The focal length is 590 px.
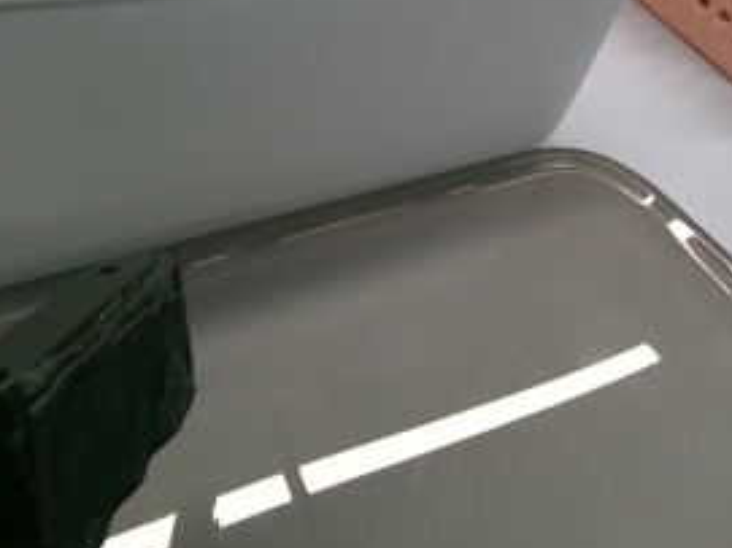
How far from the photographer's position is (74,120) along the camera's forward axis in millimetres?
120

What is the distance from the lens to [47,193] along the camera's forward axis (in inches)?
5.15

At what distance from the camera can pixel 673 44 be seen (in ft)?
0.958

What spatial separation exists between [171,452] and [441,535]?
6.1 centimetres

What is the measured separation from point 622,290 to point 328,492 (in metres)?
0.107

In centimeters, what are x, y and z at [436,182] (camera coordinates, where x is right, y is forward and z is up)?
(2.4, 19.3, 3.1)

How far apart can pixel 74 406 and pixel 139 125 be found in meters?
0.078

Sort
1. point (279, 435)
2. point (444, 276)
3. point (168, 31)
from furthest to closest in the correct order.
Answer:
point (444, 276) → point (279, 435) → point (168, 31)

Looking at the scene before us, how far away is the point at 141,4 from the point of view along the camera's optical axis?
0.107 m

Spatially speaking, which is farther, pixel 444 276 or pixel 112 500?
pixel 444 276

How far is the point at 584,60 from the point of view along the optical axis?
18.4 centimetres

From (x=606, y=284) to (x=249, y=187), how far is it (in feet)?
0.358

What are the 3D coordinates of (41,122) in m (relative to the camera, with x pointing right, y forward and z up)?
(-0.062, 0.117, 0.029)

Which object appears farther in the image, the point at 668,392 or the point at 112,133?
the point at 668,392

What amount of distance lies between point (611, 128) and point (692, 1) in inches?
4.46

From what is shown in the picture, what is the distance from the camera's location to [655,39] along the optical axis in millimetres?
292

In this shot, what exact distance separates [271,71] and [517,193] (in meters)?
0.098

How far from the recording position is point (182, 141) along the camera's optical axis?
0.136 meters

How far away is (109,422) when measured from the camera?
7.3 centimetres

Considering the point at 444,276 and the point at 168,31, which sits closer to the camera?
the point at 168,31

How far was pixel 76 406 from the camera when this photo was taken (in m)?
0.067

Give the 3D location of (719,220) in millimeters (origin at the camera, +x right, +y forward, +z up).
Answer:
(131, 206, 20)

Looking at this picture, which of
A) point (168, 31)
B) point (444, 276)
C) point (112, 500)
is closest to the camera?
point (112, 500)
